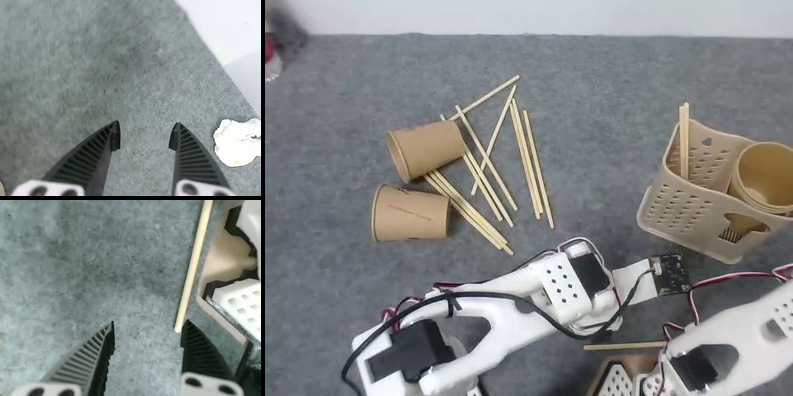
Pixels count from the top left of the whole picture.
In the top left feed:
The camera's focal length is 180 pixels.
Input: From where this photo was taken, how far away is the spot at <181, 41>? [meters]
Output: 0.283 m
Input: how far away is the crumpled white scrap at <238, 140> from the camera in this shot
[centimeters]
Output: 26.5 cm
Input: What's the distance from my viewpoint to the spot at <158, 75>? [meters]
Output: 0.267 m
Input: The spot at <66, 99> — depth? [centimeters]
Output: 23.4 cm
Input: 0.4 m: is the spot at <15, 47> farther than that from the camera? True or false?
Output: False
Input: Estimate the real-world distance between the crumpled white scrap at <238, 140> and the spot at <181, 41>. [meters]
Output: 0.168 m
